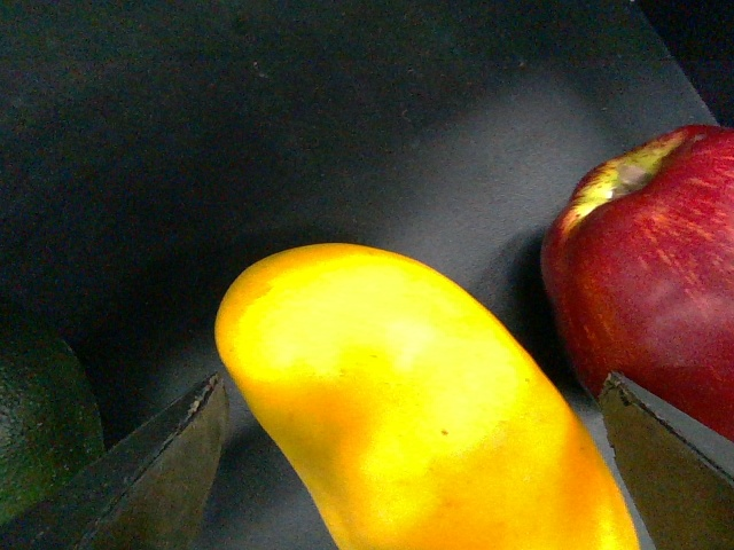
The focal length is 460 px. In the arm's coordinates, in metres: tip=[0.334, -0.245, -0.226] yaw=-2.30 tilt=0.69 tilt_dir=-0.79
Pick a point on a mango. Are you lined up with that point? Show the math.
Mango: at (401, 425)
Spot straight below the gripper: (403, 382)
Offset right in the image ≈ -0.001 m
Offset up in the image ≈ -0.008 m
Image right, in the arm's axes = (cos(yaw), sin(yaw)) = (cos(-2.30), sin(-2.30)) = (-0.666, -0.746)
Image up, in the arm's axes = (-sin(yaw), cos(yaw)) = (0.746, -0.666)
Move = offset right * image right + offset up * image up = -0.001 * (-0.666, -0.746) + (-0.008) * (0.746, -0.666) = (-0.005, 0.006) m
Goal = tip + move = (0.334, -0.245) + (-0.005, 0.006) = (0.329, -0.239) m
Distance to move = sqrt((-0.005)^2 + 0.006^2) = 0.008 m
Lined up (within 0.02 m)? 0.008 < 0.02, so yes
